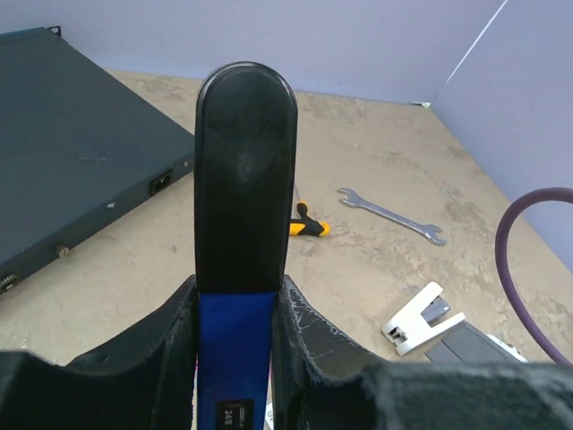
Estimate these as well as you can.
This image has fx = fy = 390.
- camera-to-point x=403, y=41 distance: 0.75 m
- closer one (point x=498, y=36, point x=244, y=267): point x=244, y=267
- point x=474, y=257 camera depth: 0.58 m
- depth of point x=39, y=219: 0.32 m
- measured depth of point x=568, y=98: 0.67 m
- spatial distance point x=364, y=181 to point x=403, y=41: 0.33 m
